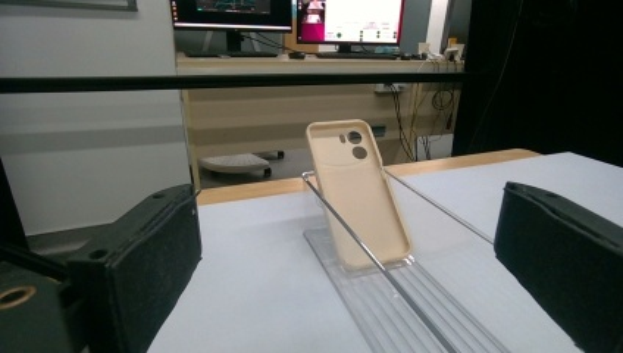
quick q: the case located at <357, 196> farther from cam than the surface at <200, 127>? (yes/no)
no
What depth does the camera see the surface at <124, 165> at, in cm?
132.1 centimetres
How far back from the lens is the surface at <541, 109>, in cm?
141.2 centimetres
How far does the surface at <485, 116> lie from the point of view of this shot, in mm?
1490 millimetres
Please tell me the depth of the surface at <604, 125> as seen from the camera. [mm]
1153 millimetres
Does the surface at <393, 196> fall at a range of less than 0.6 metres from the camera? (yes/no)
yes
